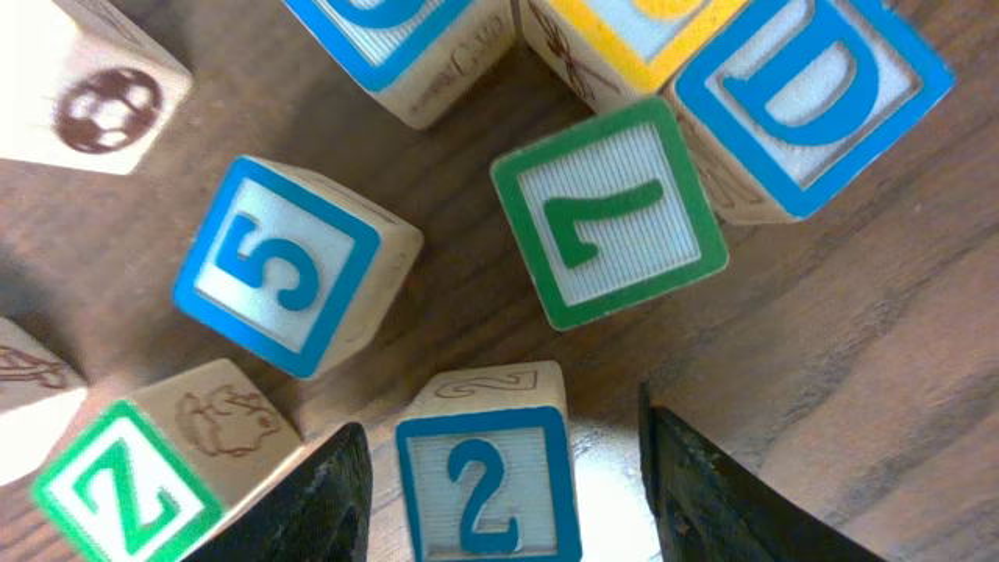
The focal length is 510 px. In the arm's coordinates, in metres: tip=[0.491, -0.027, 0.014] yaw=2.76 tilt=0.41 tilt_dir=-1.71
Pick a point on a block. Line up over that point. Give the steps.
Block: pixel (479, 431)
Spot straight below the gripper: (493, 464)
Error right in the image ≈ -0.001 m
Error up in the image ≈ 0.009 m
Image right, in the arm's axes = (cos(yaw), sin(yaw)) = (cos(2.76), sin(2.76)) = (-0.928, 0.372)
Image up, in the arm's axes = (-sin(yaw), cos(yaw)) = (-0.372, -0.928)
Move = error right × image right + error up × image up = -0.001 × (-0.928, 0.372) + 0.009 × (-0.372, -0.928) = (-0.002, -0.009) m
New position = tip + move = (0.491, -0.027) + (-0.002, -0.009) = (0.489, -0.036) m
Length of the move = √((-0.002)² + (-0.009)²) = 0.009 m
Lined up already (within 0.02 m)? 0.009 < 0.02, so yes
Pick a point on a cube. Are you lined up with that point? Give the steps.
Cube: pixel (95, 91)
Spot straight below the gripper: (493, 464)
Error right in the image ≈ -0.079 m
Error up in the image ≈ 0.071 m
Image right, in the arm's axes = (cos(yaw), sin(yaw)) = (cos(2.76), sin(2.76)) = (-0.928, 0.372)
Image up, in the arm's axes = (-sin(yaw), cos(yaw)) = (-0.372, -0.928)
Move = error right × image right + error up × image up = -0.079 × (-0.928, 0.372) + 0.071 × (-0.372, -0.928) = (0.047, -0.095) m
New position = tip + move = (0.491, -0.027) + (0.047, -0.095) = (0.538, -0.122) m
Length of the move = √(0.047² + (-0.095)²) = 0.106 m
Lined up (within 0.02 m)? 0.106 ≥ 0.02, so no
